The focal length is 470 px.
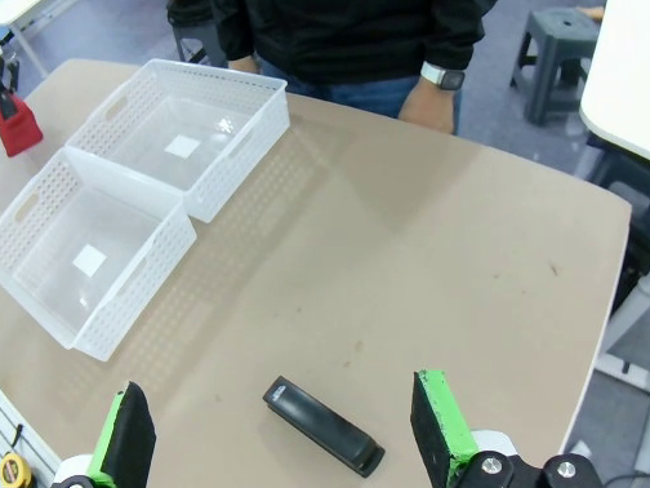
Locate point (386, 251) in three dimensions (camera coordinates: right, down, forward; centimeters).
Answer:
(6.7, 0.7, 51.1)

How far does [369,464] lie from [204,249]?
320mm

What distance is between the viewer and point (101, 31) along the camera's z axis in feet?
9.812

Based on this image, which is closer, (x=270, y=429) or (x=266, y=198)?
(x=270, y=429)

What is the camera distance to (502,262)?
1.567 ft

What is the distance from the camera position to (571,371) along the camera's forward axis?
0.399m

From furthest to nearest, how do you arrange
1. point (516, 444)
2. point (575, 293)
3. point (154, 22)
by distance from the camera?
1. point (154, 22)
2. point (575, 293)
3. point (516, 444)

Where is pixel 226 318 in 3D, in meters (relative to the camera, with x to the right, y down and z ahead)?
(-0.108, 0.080, 0.499)

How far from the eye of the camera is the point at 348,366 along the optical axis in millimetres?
445

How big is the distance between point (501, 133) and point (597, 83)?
122.6 centimetres

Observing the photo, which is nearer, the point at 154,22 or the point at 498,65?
the point at 498,65

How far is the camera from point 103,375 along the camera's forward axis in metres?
0.485

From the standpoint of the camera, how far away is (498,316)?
445 millimetres

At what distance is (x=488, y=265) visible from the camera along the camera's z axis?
47.9cm

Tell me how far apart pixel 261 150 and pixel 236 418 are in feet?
1.133

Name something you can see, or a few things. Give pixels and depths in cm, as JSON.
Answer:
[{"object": "stapler", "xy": [320, 425], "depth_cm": 38.0}]

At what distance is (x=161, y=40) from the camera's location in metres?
2.648

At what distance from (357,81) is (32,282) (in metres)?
0.581
